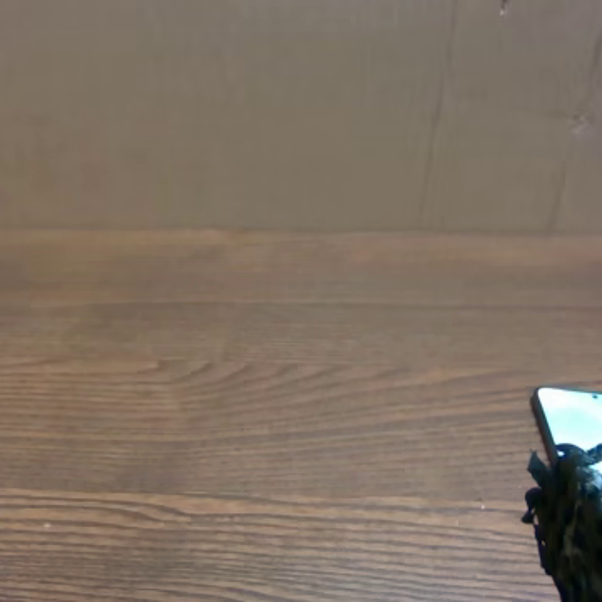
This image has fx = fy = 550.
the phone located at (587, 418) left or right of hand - right
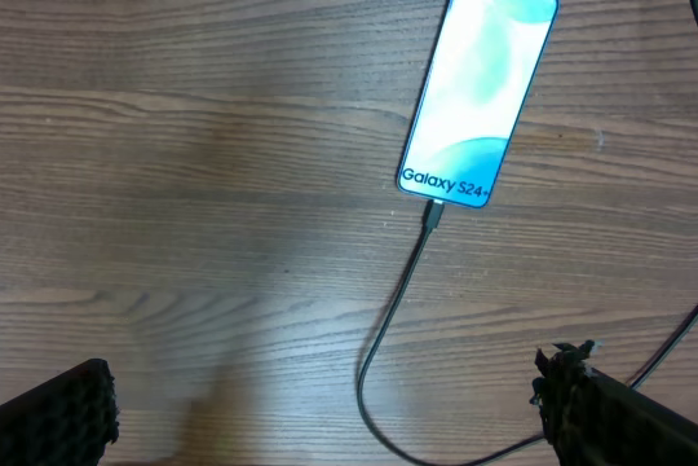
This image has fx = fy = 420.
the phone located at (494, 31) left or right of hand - right
